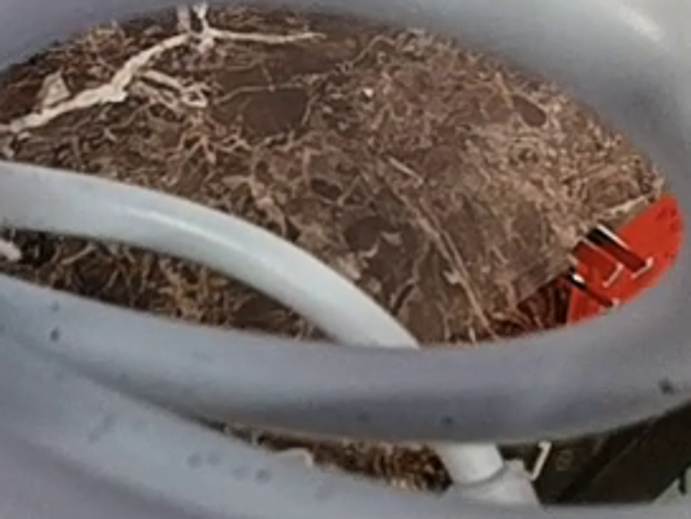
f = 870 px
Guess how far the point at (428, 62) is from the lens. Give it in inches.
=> approx. 12.7 in
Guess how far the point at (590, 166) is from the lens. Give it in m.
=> approx. 0.343 m
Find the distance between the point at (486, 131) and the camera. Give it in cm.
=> approx. 31.7 cm
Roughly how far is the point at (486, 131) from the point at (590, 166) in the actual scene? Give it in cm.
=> approx. 5.4 cm
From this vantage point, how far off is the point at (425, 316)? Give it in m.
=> approx. 0.254 m
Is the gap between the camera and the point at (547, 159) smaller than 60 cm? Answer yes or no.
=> yes
